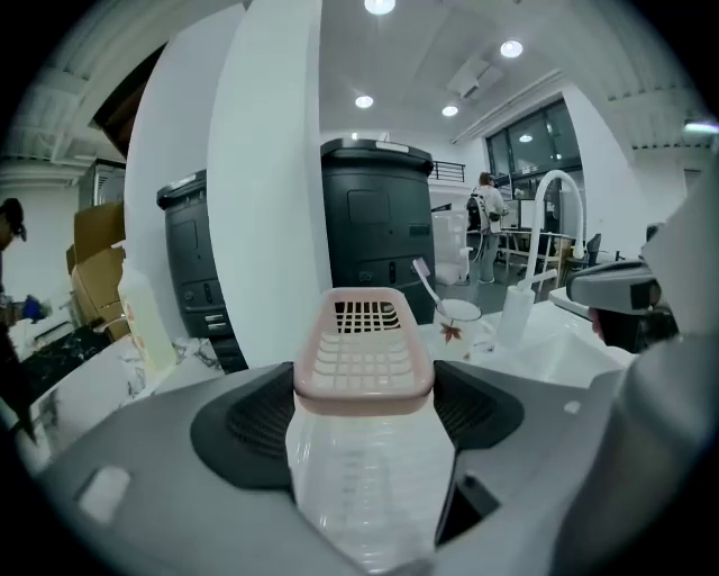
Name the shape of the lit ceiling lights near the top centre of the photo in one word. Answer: Round
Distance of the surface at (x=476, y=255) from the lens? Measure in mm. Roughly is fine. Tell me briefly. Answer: About 2220 millimeters.
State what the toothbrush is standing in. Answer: The toothbrush is standing in a white mug with a leaf design.
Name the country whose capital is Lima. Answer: Peru
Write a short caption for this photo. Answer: Gripper holding a pink basket near a sink
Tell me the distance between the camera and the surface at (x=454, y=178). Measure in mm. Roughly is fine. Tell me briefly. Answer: Looks like 4759 millimeters.
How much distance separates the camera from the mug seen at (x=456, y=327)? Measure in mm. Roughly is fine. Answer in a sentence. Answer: It's roughly 228 millimeters from the lens.
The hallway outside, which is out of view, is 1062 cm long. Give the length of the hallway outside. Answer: 1062 cm
